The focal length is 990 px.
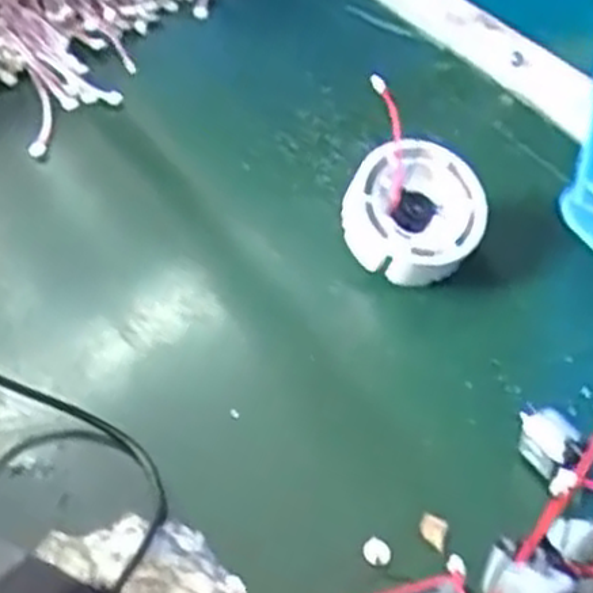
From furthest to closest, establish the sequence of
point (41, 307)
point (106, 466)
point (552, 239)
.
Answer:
1. point (41, 307)
2. point (552, 239)
3. point (106, 466)

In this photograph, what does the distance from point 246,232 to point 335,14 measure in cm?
18.0

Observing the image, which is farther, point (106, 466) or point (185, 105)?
point (185, 105)

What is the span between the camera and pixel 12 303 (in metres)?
0.465

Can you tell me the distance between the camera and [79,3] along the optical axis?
57.8cm

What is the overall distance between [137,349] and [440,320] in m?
0.133

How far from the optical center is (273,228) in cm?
45.3

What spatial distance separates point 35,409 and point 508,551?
0.183 meters

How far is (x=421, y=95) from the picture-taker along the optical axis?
508 millimetres

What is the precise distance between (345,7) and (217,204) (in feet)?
0.567

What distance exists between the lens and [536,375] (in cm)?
37.1

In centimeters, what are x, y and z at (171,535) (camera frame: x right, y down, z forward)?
(-4.1, 7.9, 32.8)

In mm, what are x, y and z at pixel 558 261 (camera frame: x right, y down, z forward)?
(110, -15, 408)

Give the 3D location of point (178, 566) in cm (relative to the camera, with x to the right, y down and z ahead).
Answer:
(-3.8, 8.7, 31.7)

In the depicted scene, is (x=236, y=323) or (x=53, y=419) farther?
(x=236, y=323)

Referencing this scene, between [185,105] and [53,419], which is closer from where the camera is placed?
[53,419]

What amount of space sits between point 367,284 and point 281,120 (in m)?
0.120

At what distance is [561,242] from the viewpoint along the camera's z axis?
415mm

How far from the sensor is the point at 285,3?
59.0cm

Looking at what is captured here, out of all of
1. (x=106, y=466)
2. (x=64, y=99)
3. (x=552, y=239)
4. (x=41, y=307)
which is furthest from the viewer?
(x=64, y=99)

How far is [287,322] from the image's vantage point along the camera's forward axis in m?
0.420

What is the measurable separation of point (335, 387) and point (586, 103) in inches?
9.53

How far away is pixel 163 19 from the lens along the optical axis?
590 millimetres
